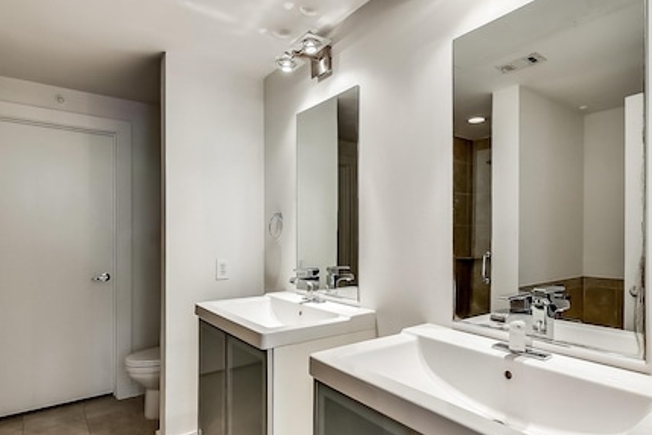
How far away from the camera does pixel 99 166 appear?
10.5ft

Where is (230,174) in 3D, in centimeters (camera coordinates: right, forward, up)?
(-61, 267, 28)

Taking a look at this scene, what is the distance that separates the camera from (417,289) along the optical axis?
5.44ft

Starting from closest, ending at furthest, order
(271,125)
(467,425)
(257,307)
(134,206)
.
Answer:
(467,425)
(257,307)
(271,125)
(134,206)

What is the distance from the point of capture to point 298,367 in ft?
5.24

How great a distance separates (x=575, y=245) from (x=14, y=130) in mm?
3411

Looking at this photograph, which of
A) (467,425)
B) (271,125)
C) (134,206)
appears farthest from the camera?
(134,206)

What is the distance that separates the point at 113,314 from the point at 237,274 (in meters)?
1.27

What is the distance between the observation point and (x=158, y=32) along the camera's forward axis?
2233 mm

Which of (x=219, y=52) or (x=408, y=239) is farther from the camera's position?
(x=219, y=52)

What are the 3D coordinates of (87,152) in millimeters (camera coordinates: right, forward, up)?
(-1784, 3150, 479)

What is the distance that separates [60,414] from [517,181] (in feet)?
10.8

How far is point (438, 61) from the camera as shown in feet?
5.24

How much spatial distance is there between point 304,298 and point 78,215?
199 cm

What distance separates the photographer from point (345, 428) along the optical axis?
1125 millimetres

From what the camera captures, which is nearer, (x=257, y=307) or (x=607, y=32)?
(x=607, y=32)

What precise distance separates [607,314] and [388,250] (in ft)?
2.85

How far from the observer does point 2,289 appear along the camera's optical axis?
2841mm

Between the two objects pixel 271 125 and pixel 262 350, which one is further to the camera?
pixel 271 125

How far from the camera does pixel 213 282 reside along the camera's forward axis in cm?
257

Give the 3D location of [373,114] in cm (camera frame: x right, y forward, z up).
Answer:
(22, 190, 47)

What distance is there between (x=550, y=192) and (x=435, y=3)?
87 cm

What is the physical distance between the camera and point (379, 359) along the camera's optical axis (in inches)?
50.8
